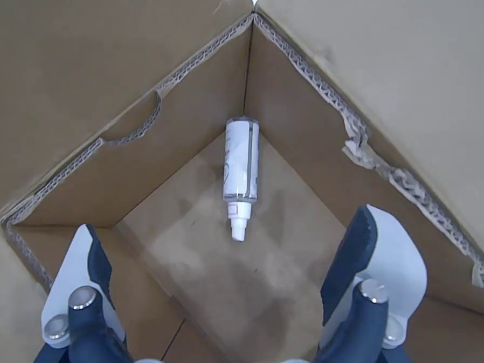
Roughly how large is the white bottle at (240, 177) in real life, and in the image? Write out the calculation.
Physical span: about 13.5 cm
Endpoints: (239, 240), (242, 117)
Apparent span = sqrt((242 - 239)^2 + (240 - 117)^2) = 123 px
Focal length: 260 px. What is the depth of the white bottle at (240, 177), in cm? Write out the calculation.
Distance from the camera = focal length * physical span / apparent span = 260 * 13.5 / 123 = 28.5 cm
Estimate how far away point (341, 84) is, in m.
0.176
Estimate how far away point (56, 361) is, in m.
0.075
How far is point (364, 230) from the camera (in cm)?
9.0
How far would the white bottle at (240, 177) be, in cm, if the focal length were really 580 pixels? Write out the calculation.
Distance from the camera = focal length * physical span / apparent span = 580 * 13.5 / 123 = 63.7 cm
